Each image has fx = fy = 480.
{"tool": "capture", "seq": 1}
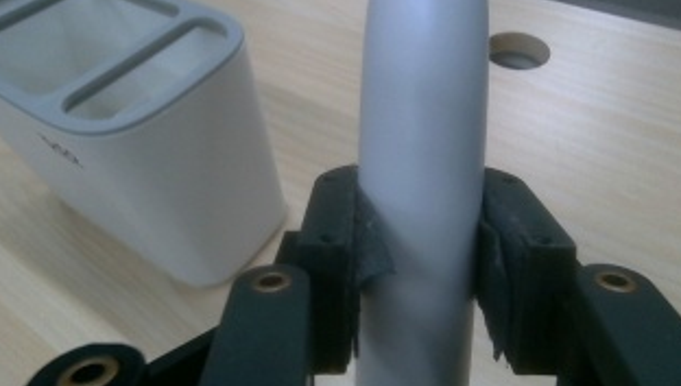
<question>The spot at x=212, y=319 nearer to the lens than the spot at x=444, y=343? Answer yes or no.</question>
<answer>No</answer>
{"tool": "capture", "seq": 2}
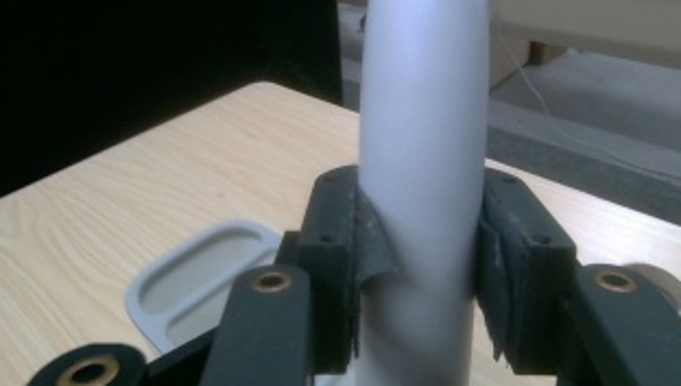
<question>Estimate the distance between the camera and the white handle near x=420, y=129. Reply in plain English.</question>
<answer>8.1 centimetres.</answer>
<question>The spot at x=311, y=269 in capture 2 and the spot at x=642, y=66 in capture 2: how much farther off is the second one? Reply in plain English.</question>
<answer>Depth difference is 186.9 centimetres.</answer>
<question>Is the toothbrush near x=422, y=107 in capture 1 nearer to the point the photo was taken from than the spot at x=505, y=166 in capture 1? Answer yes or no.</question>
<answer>Yes</answer>
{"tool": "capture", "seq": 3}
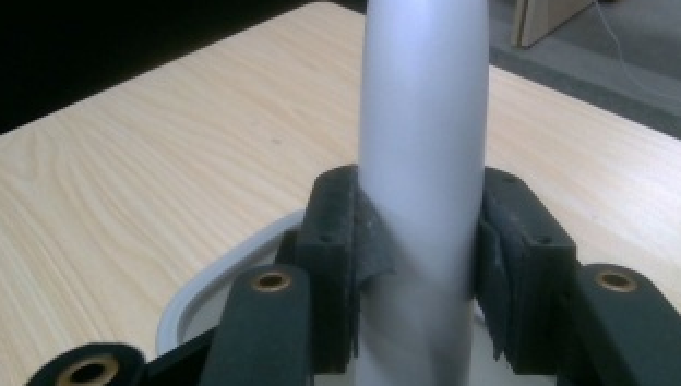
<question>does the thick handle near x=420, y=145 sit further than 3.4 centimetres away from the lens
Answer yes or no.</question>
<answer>Yes</answer>
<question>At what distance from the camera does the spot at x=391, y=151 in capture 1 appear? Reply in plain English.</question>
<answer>Its depth is about 8.2 centimetres.</answer>
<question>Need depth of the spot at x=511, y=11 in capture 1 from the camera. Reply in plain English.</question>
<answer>37.4 centimetres.</answer>
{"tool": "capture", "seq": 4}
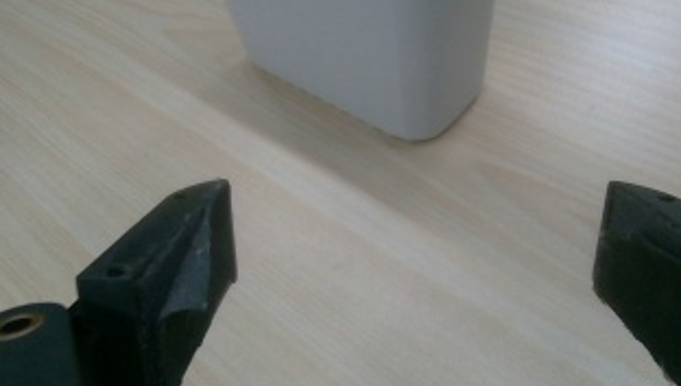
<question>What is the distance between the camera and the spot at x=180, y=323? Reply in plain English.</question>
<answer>It's 7.8 centimetres away.</answer>
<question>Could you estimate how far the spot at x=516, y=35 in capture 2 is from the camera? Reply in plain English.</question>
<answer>Approximately 156.8 centimetres.</answer>
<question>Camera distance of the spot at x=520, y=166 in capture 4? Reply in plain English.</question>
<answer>It's 22.5 centimetres away.</answer>
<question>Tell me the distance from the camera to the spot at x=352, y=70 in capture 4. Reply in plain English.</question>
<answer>22.3 centimetres.</answer>
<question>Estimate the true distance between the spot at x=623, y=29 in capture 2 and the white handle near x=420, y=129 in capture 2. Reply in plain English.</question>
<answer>That's roughly 157.3 centimetres.</answer>
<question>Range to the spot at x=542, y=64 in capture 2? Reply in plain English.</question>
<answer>204.5 centimetres.</answer>
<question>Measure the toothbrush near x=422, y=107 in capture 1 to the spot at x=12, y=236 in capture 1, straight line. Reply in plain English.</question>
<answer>Around 27.9 centimetres.</answer>
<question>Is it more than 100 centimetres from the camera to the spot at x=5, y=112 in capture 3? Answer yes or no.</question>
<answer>No</answer>
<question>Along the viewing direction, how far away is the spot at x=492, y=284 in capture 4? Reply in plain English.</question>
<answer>About 19.4 centimetres from the camera.</answer>
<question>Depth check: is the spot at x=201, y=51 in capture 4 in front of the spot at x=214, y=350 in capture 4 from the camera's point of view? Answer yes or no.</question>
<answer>No</answer>
